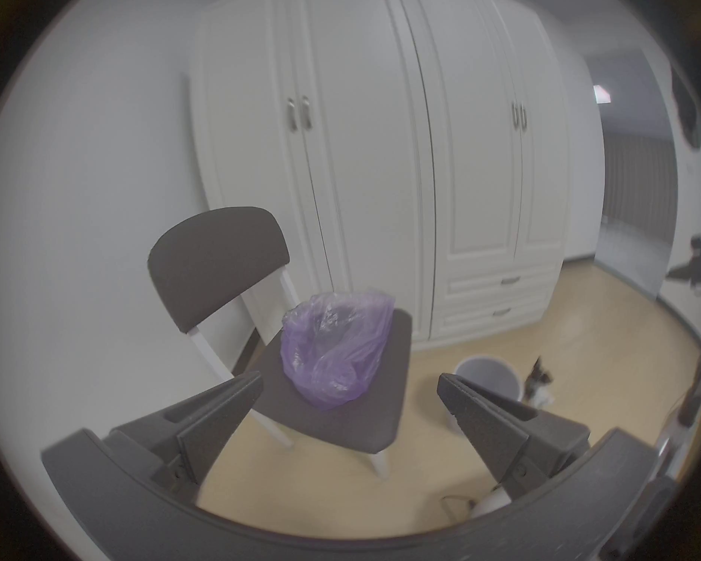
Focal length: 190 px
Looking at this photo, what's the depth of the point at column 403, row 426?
I'd say 60.5 cm.
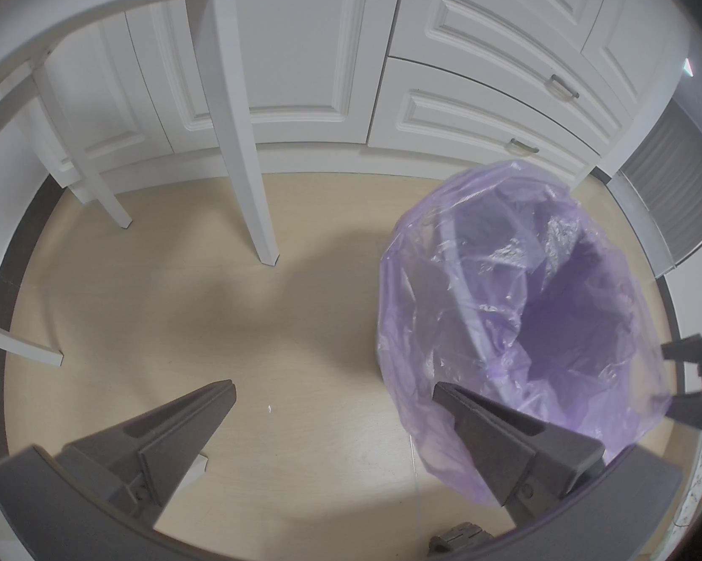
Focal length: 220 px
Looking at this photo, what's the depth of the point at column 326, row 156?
I'd say 42.7 cm.
